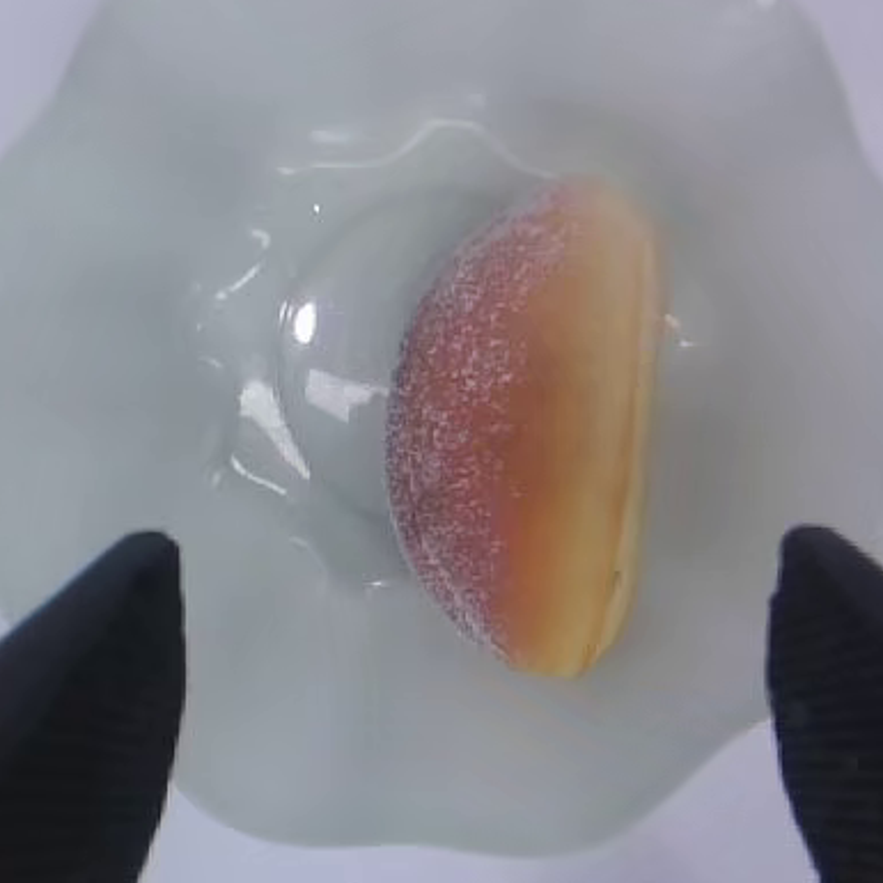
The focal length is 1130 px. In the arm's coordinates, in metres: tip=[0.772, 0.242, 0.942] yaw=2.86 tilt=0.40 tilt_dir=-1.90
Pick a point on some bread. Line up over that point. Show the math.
Bread: pixel (524, 384)
Spot straight below the gripper: (458, 479)
Offset right in the image ≈ 0.014 m
Offset up in the image ≈ 0.021 m
Image right, in the arm's axes = (cos(yaw), sin(yaw)) = (cos(2.86), sin(2.86)) = (-0.961, 0.278)
Image up, in the arm's axes = (-sin(yaw), cos(yaw)) = (-0.278, -0.961)
Move = offset right * image right + offset up * image up = 0.014 * (-0.961, 0.278) + 0.021 * (-0.278, -0.961) = (-0.019, -0.016) m
Goal = tip + move = (0.772, 0.242) + (-0.019, -0.016) = (0.753, 0.226) m
Distance to move = sqrt((-0.019)^2 + (-0.016)^2) = 0.025 m
Lined up already (within 0.02 m)? 0.025 >= 0.02, so no
